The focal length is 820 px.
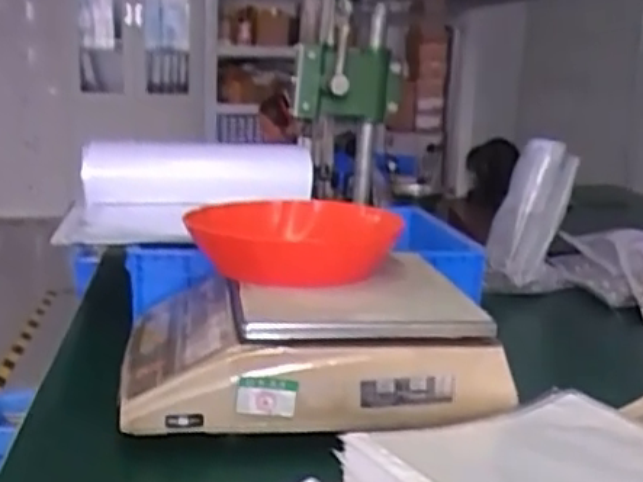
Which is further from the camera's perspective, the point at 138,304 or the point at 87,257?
the point at 87,257

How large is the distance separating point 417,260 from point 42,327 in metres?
2.005

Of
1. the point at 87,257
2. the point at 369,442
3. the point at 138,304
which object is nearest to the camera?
the point at 369,442

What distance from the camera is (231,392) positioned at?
2.048ft

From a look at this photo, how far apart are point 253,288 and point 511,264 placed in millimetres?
497

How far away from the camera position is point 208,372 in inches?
24.52

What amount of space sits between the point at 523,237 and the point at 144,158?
0.518 meters

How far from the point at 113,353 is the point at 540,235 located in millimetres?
610

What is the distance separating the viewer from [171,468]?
659mm

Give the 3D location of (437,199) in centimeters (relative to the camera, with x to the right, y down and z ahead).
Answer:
(22.4, -8.0, 159.8)

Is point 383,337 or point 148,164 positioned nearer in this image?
point 383,337

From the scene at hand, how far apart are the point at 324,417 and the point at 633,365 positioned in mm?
600

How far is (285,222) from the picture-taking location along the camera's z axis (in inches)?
33.23

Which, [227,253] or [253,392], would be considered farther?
[227,253]

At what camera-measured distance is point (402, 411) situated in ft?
2.147

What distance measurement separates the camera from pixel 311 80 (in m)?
1.255

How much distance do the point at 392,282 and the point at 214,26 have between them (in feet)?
7.502

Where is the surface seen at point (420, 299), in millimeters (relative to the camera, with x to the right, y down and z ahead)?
(84, 50, 702)

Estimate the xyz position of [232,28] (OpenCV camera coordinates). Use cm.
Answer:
(-30.8, -74.0, 285.2)

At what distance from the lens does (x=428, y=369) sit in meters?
0.653

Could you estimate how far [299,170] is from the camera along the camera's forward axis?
1.032 m

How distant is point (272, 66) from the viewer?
9.144 ft

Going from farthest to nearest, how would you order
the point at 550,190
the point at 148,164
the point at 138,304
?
the point at 550,190
the point at 148,164
the point at 138,304
